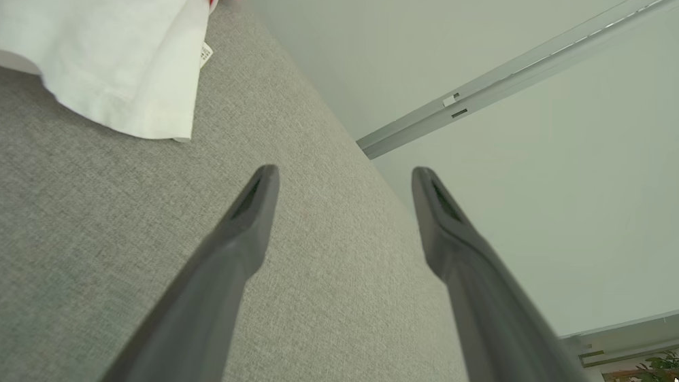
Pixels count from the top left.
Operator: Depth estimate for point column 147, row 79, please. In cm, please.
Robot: 16.6
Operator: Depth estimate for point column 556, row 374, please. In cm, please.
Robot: 5.7
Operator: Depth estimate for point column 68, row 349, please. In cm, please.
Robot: 12.6
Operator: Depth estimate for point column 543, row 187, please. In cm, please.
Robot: 84.3
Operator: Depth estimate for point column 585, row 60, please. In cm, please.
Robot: 63.5
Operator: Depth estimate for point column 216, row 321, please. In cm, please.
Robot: 6.7
